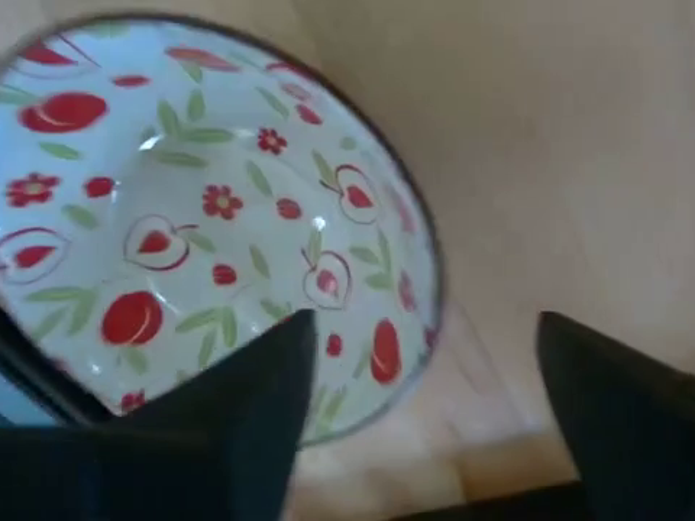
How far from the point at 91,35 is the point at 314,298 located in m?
0.092

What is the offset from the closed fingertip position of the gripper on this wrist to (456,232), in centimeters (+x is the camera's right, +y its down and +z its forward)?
(1.3, -2.7, 2.7)

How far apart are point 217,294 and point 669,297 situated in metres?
0.140

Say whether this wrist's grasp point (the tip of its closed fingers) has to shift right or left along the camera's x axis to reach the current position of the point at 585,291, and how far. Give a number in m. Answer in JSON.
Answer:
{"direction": "right", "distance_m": 0.053}

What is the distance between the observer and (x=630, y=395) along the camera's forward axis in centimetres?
6.9

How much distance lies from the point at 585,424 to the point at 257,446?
0.058 metres

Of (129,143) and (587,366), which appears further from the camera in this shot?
(129,143)

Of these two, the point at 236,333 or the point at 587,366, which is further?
the point at 236,333

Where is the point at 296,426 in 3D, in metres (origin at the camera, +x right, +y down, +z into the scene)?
(-0.010, 0.031, 0.090)

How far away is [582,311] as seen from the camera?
13.7cm

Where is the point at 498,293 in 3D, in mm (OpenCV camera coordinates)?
(47, 10, 142)

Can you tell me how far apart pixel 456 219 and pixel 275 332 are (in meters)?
0.067

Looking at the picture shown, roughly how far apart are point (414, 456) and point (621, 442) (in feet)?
0.392

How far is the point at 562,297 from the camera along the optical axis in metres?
0.138

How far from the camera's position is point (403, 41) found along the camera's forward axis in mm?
115

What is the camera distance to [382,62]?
11.8cm

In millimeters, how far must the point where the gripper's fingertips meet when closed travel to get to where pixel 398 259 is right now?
36

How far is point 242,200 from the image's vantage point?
0.467 feet

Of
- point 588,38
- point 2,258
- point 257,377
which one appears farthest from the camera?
point 2,258

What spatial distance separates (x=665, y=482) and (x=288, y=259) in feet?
0.365

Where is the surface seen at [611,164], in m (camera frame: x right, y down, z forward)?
(0.069, -0.025, 0.118)

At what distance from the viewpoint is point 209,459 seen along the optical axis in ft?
0.181

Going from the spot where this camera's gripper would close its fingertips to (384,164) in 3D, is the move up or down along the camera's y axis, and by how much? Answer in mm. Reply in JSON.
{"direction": "up", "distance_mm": 45}

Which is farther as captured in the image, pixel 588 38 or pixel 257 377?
pixel 588 38

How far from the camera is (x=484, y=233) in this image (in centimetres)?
13.4

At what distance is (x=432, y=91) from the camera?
11.9 cm

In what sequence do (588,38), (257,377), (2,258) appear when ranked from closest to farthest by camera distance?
(257,377)
(588,38)
(2,258)
